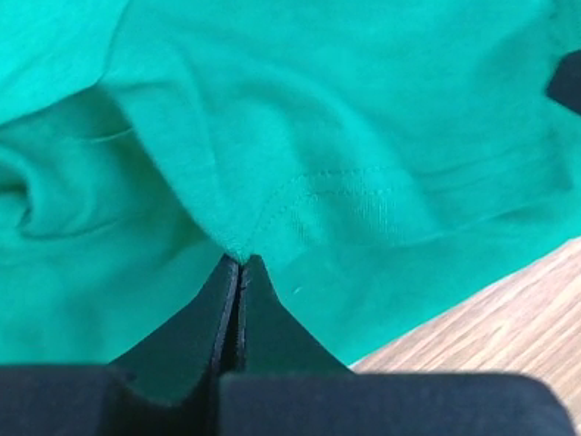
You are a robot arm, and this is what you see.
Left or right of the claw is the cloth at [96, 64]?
Left.

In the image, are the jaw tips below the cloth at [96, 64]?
Yes.

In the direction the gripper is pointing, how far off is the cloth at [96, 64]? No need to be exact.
43 millimetres.

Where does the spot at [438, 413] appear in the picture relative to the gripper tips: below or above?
Below.

